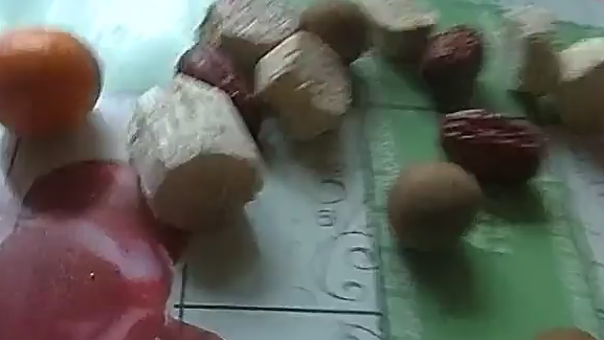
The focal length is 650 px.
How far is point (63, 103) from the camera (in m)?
0.161
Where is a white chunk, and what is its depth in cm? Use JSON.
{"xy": [195, 157], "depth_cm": 14.1}
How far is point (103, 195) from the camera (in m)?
0.164
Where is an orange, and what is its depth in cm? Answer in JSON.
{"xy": [38, 76], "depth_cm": 15.8}
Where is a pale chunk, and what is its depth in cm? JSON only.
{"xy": [247, 20], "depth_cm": 17.9}
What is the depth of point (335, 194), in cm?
16.5
